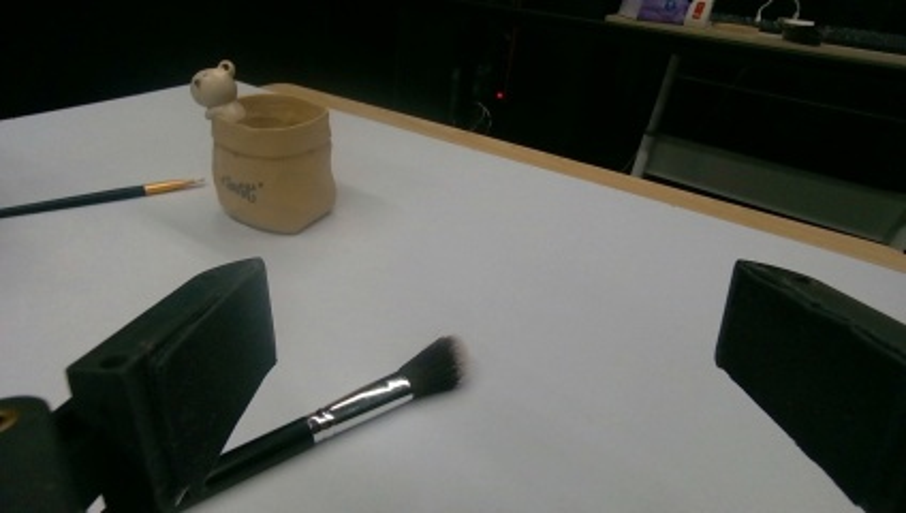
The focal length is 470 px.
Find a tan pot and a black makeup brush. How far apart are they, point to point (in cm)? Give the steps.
Tan pot: at (274, 187), depth ≈ 30.3 cm
Black makeup brush: at (432, 372), depth ≈ 21.3 cm
Offset in the image plane ≈ 14.6 cm
Depth offset = 30.3 - 21.3 = 9.0 cm
Total distance = √(offset in the image plane² + depth offset²) = √(14.6² + 9.0²) = 17.2 cm
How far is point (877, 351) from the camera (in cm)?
6.1
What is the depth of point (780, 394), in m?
0.08
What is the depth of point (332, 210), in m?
0.36
